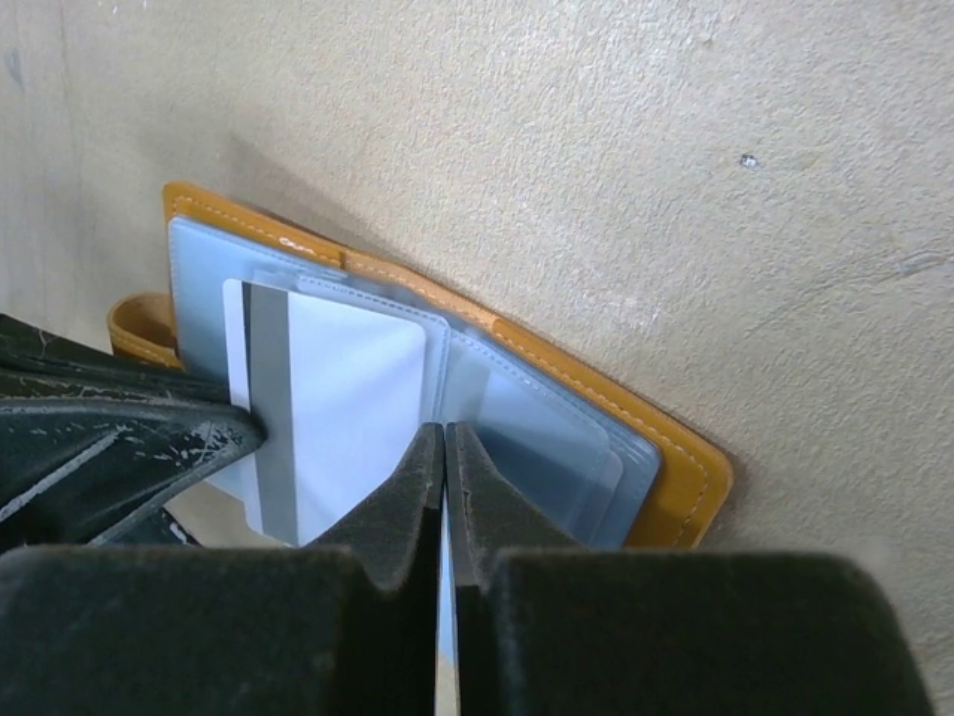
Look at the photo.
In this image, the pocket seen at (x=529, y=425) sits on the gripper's right.
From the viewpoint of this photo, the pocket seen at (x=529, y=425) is 13.7 cm away.
